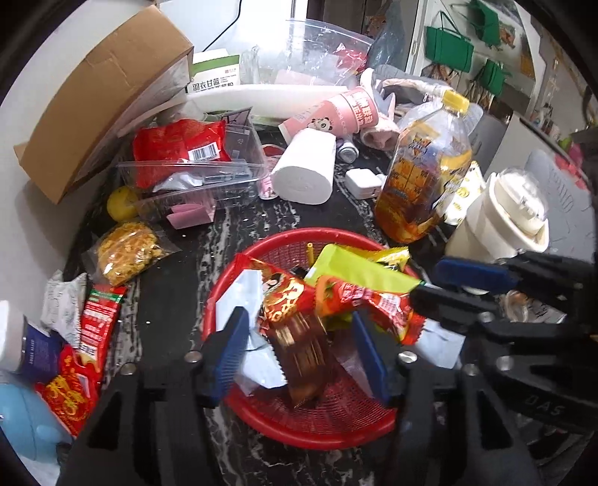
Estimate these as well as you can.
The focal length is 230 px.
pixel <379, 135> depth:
39.4 cm
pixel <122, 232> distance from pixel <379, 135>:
46.7 cm
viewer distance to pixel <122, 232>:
22.8 cm
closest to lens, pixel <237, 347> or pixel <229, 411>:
Pixel <237, 347>
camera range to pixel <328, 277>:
15.8 cm
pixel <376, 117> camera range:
34.9 cm
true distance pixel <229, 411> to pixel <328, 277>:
14.2 cm
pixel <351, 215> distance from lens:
30.9 cm
